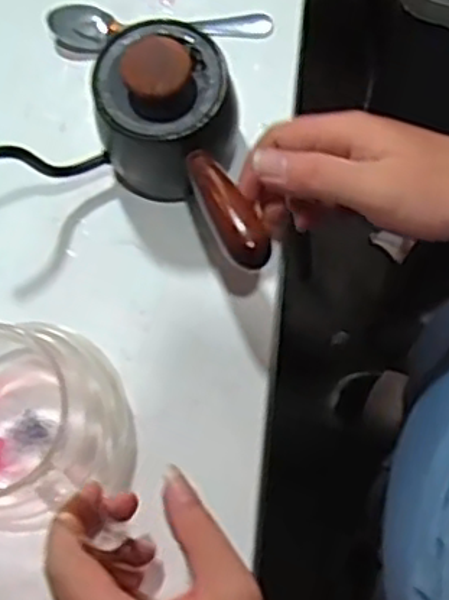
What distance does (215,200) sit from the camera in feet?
1.337

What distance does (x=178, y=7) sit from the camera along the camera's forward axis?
0.511 meters

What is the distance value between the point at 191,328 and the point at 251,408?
0.056m

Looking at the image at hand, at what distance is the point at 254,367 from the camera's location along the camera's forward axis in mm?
456

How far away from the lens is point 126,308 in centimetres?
46.8

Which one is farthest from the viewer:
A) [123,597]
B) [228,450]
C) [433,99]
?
[433,99]

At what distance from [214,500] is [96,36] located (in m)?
0.287

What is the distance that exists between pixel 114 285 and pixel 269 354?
0.098 metres

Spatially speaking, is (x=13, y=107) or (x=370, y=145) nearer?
(x=370, y=145)

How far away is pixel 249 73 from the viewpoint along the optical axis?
51.1cm

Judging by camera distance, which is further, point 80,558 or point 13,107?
point 13,107

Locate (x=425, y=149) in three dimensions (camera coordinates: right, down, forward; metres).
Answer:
(0.096, -0.072, 0.380)

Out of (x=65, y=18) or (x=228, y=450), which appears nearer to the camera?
(x=228, y=450)

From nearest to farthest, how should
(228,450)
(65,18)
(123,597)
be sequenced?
(123,597), (228,450), (65,18)

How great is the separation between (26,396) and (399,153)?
0.242 metres

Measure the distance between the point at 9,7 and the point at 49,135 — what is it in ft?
0.335

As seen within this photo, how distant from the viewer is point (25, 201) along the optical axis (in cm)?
48.4

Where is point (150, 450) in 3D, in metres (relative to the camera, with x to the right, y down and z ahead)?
(-0.040, 0.081, 0.447)

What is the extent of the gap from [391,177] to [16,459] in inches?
9.86

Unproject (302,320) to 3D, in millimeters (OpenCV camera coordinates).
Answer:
(134, 34, 1395)

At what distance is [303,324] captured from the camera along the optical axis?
1398 millimetres

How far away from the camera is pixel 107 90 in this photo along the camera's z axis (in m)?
0.409

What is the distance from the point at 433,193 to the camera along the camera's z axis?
14.48 inches
